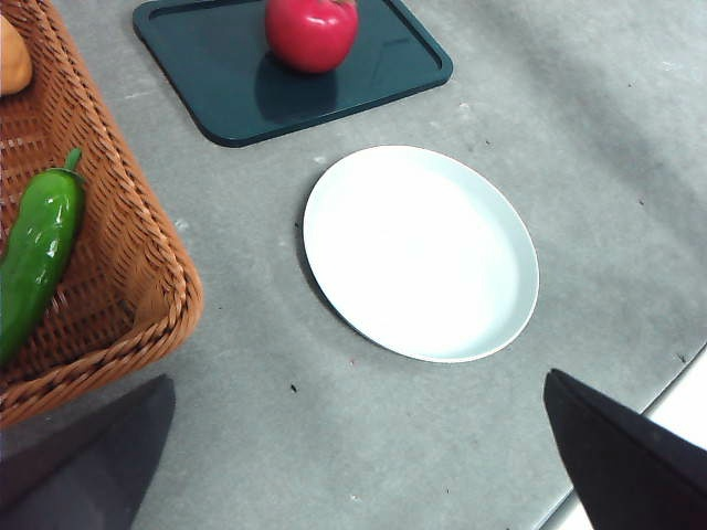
viewer distance to the spot at (271, 264): 14 inches.
deeper object, the counter at (618, 166) vs the spot at (302, 214): The counter at (618, 166).
d(the spot at (271, 264), the counter at (618, 166)): 15 inches.
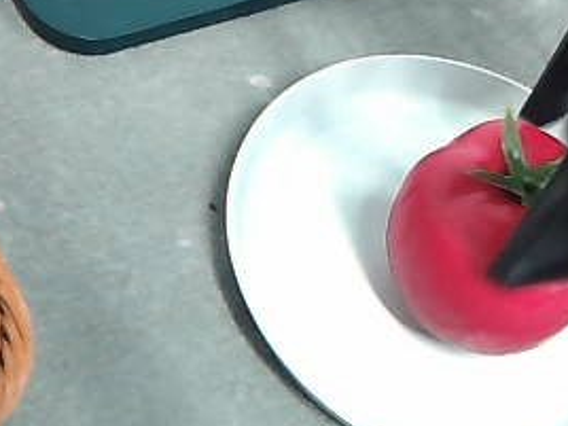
viewer distance to the spot at (187, 164): 15 inches.
d(the spot at (181, 306), the plate at (318, 310)): 2 inches.
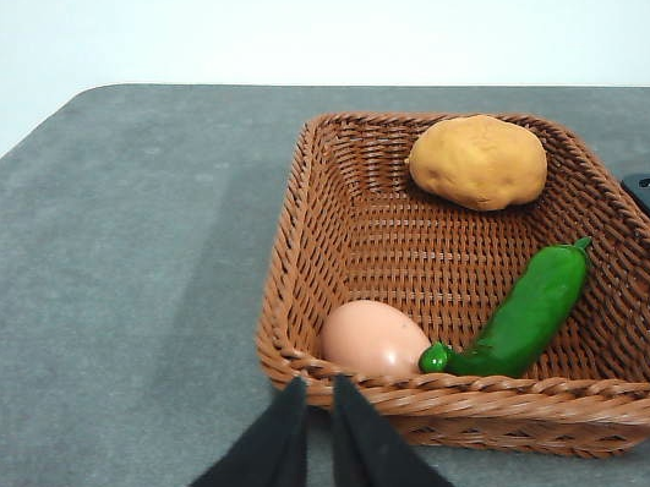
viewer distance to the spot at (561, 148): 16 inches.
d(the pale egg at (372, 338), the green pepper at (528, 313)): 3 inches.
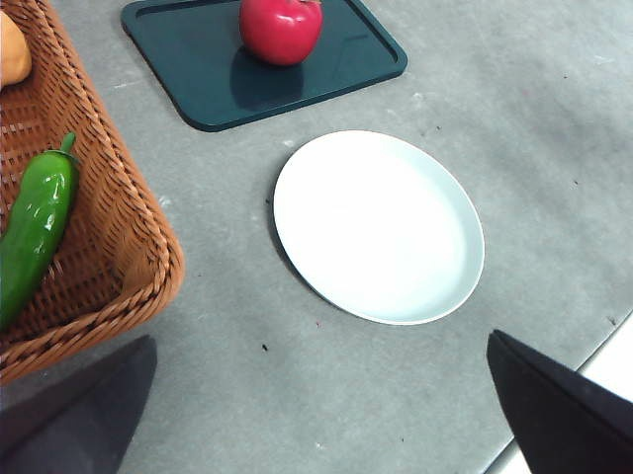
viewer distance to the green pepper at (34, 222): 11 inches.
d(the plate at (379, 226), the green pepper at (34, 222)): 10 inches.
